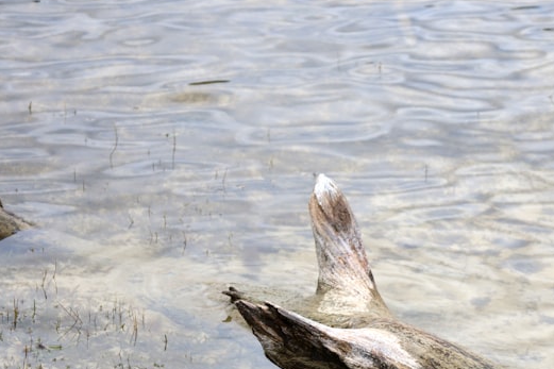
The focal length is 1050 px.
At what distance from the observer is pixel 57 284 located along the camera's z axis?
8.00 metres

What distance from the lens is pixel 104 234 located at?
911cm

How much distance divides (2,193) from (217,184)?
1998 mm

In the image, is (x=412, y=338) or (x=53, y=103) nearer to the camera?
(x=412, y=338)

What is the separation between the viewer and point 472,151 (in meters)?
10.9

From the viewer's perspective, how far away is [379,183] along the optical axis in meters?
10.2

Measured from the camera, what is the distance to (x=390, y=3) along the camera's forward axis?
53.1 feet

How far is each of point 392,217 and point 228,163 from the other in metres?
2.08

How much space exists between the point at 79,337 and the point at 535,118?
6483 mm

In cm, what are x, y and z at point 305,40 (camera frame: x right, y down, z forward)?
(40, -198, 1459)

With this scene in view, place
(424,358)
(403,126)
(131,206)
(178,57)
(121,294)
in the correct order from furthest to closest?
1. (178,57)
2. (403,126)
3. (131,206)
4. (121,294)
5. (424,358)

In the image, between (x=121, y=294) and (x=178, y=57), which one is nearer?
(x=121, y=294)

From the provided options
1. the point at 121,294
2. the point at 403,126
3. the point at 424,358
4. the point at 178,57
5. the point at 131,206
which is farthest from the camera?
the point at 178,57

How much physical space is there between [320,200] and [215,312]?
3.78 feet

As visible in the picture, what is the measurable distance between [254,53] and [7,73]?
3151 mm

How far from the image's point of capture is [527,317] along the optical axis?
7.62 metres

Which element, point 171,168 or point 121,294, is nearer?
point 121,294

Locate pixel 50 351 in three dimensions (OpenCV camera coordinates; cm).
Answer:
(-145, 108, 683)

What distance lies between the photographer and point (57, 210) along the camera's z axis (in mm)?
9646

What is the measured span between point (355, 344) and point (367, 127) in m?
5.99

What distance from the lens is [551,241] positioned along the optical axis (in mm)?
8844

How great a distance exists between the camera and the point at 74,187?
10170 mm

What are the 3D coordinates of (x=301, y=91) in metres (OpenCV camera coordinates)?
(0.30, -1.12, 12.78)
